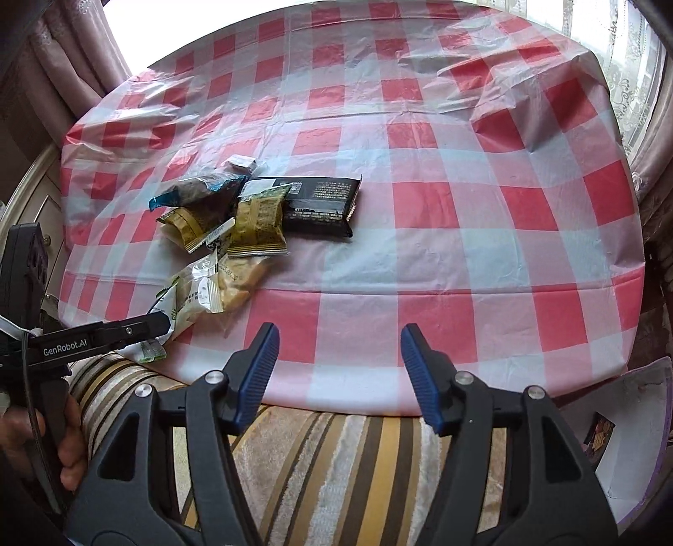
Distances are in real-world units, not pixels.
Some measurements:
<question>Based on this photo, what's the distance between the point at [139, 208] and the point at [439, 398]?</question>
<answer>42.5 cm</answer>
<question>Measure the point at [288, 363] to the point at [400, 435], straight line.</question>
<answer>9.0 cm</answer>
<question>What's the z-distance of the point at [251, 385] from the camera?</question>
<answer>7.5 cm</answer>
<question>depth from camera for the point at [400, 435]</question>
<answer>11.9 cm</answer>
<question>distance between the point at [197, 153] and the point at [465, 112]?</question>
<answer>39.2 cm</answer>
